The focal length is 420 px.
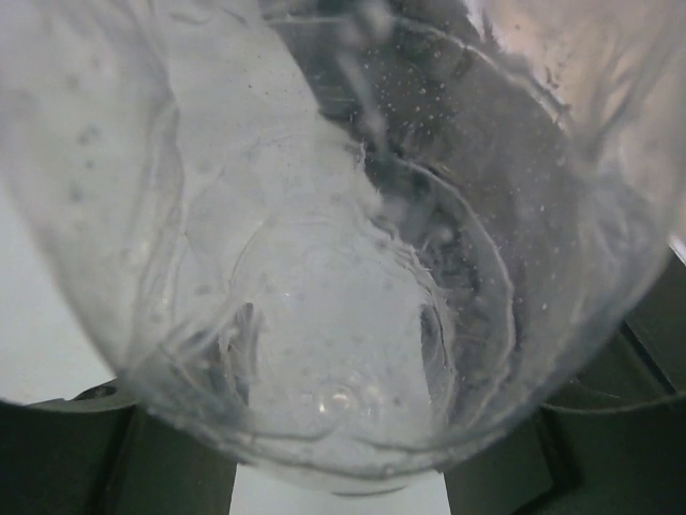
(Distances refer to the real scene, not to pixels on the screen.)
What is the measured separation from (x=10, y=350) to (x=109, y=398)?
31.0 cm

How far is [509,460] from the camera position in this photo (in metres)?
0.073

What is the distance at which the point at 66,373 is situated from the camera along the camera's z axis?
28.8 centimetres

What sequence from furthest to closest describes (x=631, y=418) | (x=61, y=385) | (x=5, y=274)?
1. (x=5, y=274)
2. (x=61, y=385)
3. (x=631, y=418)

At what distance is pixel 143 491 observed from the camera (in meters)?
0.067

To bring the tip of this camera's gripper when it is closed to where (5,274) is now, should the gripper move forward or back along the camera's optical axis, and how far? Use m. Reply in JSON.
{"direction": "forward", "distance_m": 0.163}

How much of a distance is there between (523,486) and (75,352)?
31.8 centimetres

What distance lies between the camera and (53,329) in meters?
0.298

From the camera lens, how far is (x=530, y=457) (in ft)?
0.212

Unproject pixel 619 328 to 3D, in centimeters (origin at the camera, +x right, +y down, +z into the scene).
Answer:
(18.0, 5.0, 27.3)

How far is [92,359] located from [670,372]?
0.386 m

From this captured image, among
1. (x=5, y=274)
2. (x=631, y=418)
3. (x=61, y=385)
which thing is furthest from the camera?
(x=5, y=274)

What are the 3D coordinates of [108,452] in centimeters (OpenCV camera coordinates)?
(-3.2, 2.7, 5.6)

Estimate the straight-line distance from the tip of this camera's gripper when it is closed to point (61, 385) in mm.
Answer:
251

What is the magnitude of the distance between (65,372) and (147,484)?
280 millimetres

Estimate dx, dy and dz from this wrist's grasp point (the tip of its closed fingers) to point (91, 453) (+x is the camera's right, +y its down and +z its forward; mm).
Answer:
(-31, 8, -97)

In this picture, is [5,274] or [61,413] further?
[5,274]

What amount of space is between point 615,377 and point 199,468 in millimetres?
270

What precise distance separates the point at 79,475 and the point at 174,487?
0.026m

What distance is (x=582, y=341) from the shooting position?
0.903ft

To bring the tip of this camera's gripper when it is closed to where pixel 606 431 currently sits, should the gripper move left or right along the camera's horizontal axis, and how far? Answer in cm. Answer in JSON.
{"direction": "right", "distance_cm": 3.1}

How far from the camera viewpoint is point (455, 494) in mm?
108

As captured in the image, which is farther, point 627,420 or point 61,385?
point 61,385

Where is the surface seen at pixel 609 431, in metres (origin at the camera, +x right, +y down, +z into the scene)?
(0.029, 0.020, 0.046)

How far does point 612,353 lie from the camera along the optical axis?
0.878 ft

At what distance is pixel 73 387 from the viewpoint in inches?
11.20
